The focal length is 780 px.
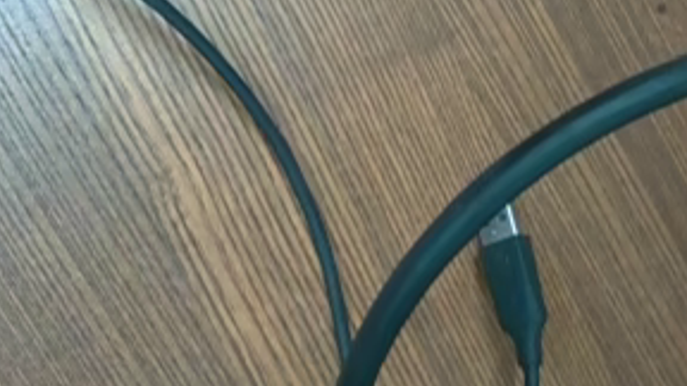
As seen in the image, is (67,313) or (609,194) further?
(609,194)

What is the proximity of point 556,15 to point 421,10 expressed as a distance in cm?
4.6

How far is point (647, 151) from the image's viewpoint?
253mm

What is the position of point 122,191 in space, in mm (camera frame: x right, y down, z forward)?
(-60, 0, 209)

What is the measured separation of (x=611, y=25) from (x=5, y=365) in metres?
0.208

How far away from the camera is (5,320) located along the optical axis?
200 mm

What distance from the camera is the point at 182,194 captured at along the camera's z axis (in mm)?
214

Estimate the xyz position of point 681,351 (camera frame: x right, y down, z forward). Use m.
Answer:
(0.111, 0.052, 0.254)

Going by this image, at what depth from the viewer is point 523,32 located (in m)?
0.243

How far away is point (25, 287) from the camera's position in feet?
0.662

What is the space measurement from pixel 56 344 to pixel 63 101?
6.4 centimetres

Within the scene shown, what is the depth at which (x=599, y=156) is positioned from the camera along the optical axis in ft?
0.816

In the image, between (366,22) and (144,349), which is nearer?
(144,349)

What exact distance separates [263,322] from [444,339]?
0.055 m

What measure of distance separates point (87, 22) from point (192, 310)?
83mm

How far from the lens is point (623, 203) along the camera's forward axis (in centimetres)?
25.0

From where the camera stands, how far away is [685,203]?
0.256 m

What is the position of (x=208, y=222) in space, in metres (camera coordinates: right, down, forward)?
(-0.037, 0.008, 0.215)

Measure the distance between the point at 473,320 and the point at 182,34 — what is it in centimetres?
11.9

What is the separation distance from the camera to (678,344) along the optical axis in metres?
0.254

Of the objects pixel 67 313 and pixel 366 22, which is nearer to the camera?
pixel 67 313
